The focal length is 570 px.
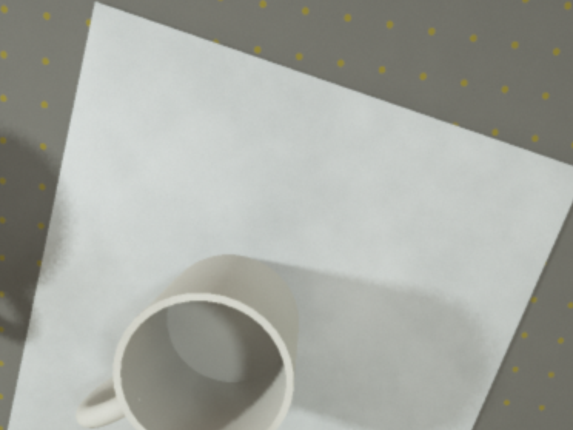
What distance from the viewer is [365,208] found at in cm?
29.2

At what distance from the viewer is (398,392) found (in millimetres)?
303

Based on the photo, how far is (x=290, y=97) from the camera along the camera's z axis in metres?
0.287

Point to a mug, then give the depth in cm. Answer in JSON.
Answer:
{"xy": [205, 362], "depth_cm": 30.2}

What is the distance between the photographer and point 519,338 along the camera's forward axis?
29.8cm

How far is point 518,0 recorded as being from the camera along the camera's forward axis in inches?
10.99

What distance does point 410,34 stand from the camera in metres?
0.284

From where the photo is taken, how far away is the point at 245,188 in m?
0.294
